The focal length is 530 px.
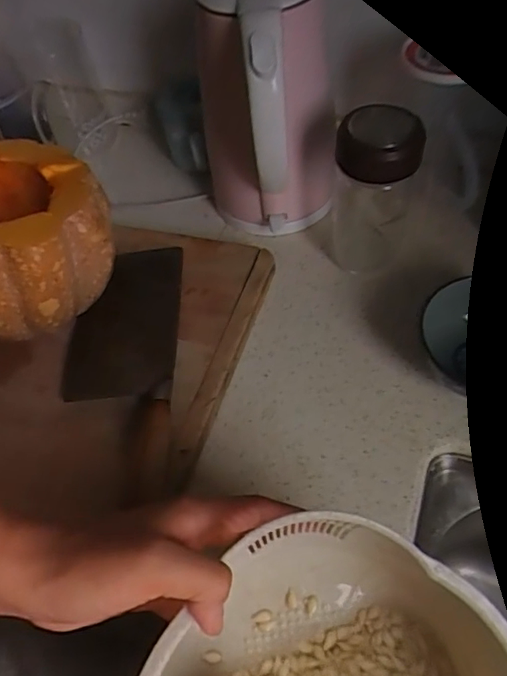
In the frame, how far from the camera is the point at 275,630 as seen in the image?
1.147 ft

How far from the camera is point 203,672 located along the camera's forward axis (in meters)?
0.341

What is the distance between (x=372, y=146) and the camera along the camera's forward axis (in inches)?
18.23

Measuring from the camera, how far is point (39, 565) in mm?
250

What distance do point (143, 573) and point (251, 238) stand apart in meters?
0.455

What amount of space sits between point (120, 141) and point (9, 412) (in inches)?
17.05

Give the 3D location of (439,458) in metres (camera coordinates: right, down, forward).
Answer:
(0.166, 0.108, 0.473)

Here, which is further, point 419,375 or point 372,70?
point 372,70

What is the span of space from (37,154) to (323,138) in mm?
290

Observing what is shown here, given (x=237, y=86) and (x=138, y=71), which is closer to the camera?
(x=237, y=86)

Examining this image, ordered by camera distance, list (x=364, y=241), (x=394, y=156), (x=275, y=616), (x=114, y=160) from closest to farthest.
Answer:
(x=275, y=616) < (x=394, y=156) < (x=364, y=241) < (x=114, y=160)

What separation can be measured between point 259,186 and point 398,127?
0.164 meters

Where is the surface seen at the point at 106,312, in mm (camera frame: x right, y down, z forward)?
(-156, -27, 560)

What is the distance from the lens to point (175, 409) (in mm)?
473

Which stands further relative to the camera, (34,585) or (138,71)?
(138,71)

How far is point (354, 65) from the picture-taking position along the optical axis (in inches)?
23.08

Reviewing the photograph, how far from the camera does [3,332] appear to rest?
45.8 centimetres

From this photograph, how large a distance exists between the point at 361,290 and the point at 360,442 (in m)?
0.173

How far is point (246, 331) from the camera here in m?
0.522

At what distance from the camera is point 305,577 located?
35.8cm

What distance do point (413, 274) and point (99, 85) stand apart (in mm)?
557

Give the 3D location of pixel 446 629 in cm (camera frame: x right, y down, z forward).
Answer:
(12.2, 18.4, 33.4)

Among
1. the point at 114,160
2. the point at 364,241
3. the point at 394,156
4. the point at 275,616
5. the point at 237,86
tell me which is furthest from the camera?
the point at 114,160
